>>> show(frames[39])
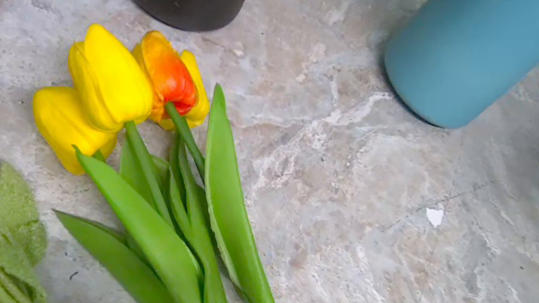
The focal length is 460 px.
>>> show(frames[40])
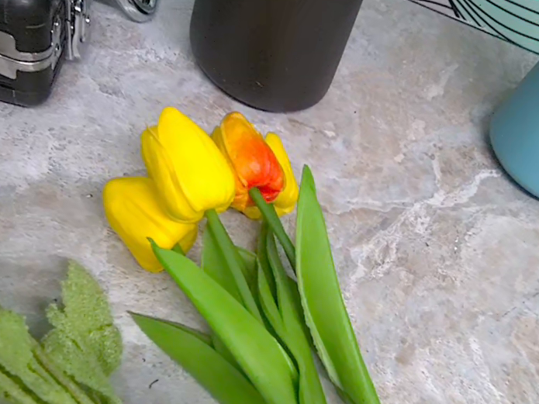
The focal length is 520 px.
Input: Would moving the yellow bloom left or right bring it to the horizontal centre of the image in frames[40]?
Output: right
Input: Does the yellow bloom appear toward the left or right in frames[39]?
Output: left
